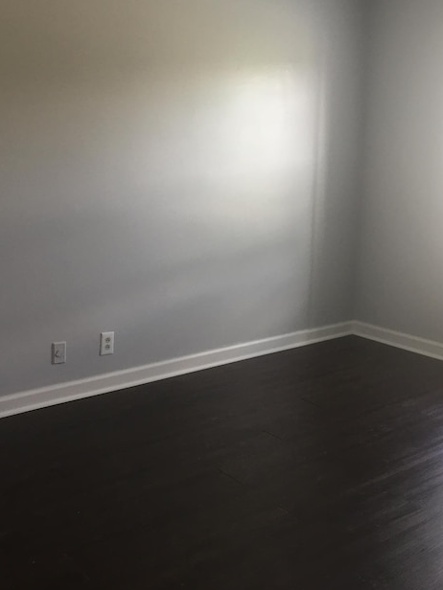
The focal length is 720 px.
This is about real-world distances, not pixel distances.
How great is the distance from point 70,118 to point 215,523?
2045 millimetres

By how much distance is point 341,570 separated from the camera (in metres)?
2.41

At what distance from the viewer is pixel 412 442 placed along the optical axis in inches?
134

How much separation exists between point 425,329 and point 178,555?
9.37 ft

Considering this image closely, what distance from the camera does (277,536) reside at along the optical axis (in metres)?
2.59

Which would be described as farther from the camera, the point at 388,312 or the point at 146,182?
the point at 388,312

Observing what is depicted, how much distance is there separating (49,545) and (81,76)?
2204 millimetres

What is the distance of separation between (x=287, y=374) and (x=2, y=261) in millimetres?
1810

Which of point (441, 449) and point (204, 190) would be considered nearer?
point (441, 449)

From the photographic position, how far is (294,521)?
2.69 metres

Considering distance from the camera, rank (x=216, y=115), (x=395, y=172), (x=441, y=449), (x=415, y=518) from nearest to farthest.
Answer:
(x=415, y=518)
(x=441, y=449)
(x=216, y=115)
(x=395, y=172)

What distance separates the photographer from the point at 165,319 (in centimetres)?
412

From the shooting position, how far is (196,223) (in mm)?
4136

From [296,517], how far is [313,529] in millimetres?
91

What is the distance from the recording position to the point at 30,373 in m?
3.62

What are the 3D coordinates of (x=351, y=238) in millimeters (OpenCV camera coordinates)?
(929, -409, 5128)

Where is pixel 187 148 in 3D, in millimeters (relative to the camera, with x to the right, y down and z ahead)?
(-192, -823, 4006)

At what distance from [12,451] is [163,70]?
82.6 inches

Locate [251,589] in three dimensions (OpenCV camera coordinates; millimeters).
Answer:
(95, 928, 2288)

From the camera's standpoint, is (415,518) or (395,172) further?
(395,172)

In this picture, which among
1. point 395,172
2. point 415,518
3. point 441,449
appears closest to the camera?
point 415,518

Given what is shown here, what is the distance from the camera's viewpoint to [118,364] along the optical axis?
3957mm

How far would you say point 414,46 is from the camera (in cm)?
461
